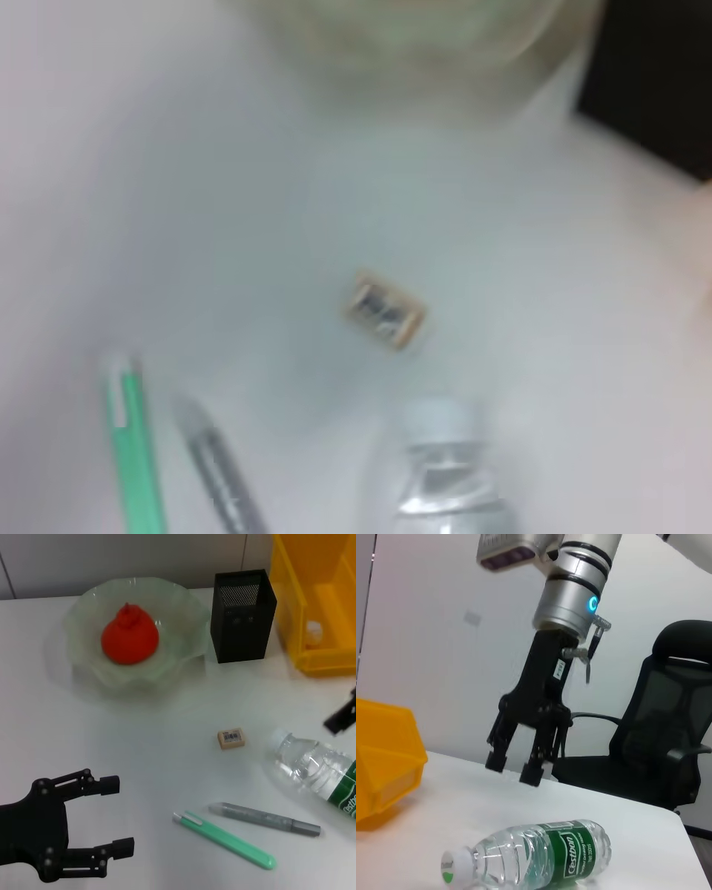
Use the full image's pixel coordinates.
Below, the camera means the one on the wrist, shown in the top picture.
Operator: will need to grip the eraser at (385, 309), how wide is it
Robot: Around 1.0 inches across.
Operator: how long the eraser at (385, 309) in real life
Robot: It's about 1.4 inches long.
